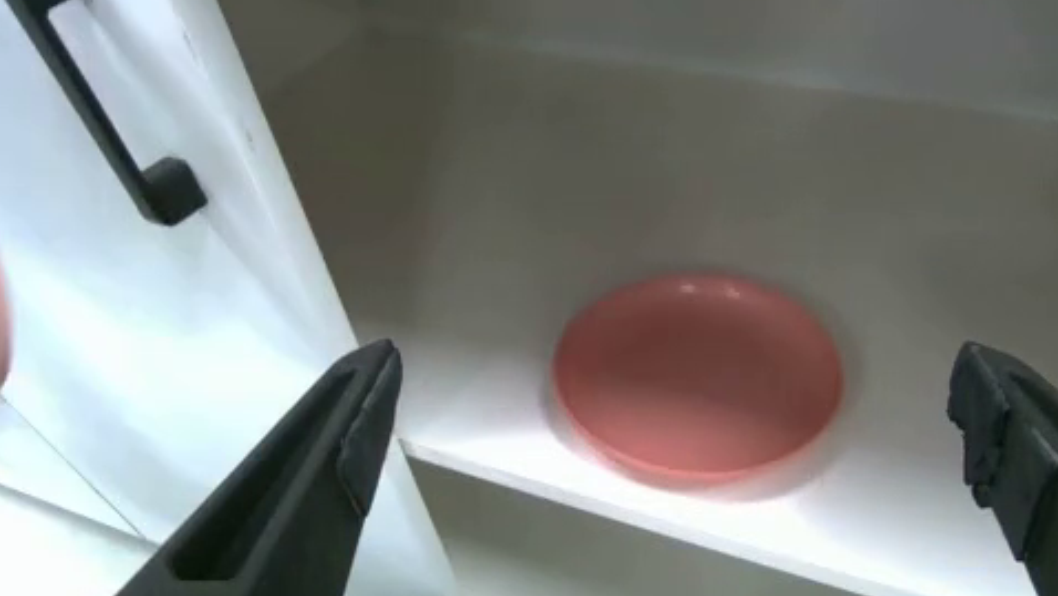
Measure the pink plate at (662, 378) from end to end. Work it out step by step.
True size ~ 15.6 cm
Endpoints: (554, 378), (842, 378)
Size in pixels = 842 - 554 = 288 px
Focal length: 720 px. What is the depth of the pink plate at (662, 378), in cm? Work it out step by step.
Depth = focal length * true size / size in pixels = 720 * 15.6 / 288 = 39.0 cm
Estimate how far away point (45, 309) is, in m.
0.432
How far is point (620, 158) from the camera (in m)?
0.566
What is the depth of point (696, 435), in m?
0.378
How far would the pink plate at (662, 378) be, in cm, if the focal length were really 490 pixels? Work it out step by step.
Depth = focal length * true size / size in pixels = 490 * 15.6 / 288 = 26.5 cm
